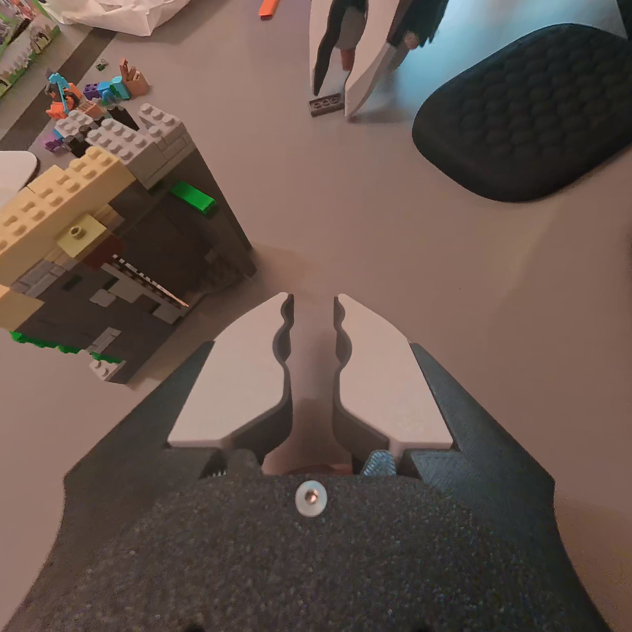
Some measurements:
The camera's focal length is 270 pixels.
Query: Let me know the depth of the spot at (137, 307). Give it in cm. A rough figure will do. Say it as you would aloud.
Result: fifteen centimetres
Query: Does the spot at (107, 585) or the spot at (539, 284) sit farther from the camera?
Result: the spot at (539, 284)
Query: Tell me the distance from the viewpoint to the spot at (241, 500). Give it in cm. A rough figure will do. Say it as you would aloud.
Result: five centimetres
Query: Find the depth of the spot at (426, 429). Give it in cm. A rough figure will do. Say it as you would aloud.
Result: seven centimetres
